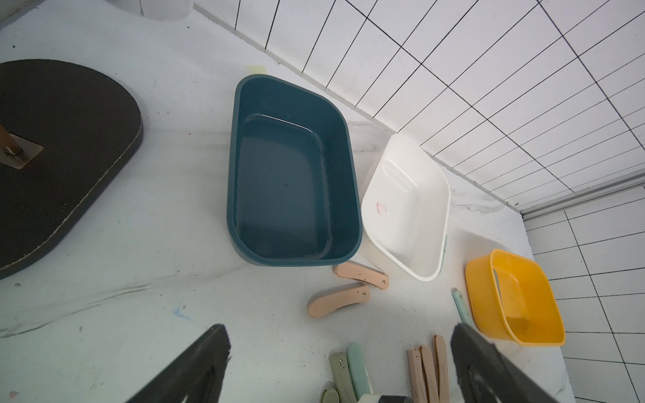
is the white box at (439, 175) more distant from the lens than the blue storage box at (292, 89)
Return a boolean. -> True
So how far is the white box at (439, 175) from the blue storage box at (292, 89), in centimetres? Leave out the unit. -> 32
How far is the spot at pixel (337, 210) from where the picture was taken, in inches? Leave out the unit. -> 14
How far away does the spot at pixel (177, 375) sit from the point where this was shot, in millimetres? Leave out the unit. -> 71
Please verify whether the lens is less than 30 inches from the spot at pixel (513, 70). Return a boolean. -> True
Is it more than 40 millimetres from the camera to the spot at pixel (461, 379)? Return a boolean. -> True
